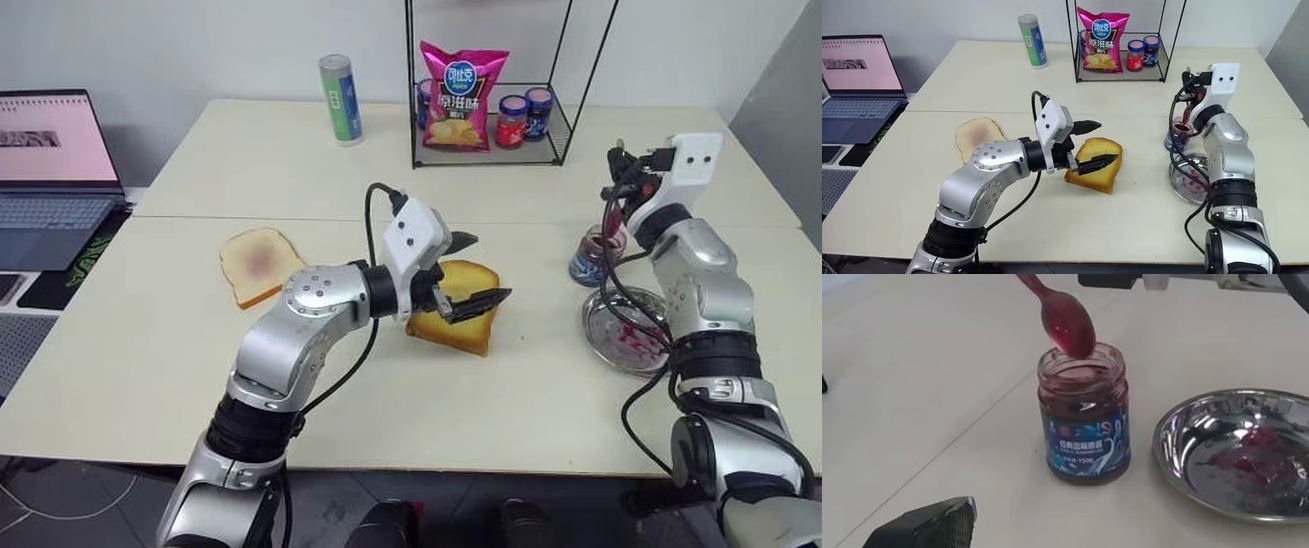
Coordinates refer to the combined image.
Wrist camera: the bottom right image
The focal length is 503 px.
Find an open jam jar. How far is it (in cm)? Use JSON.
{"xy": [1083, 416], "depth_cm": 28.9}
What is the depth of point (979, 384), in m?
0.450
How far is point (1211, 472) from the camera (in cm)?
32.3
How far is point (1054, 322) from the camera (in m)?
0.273
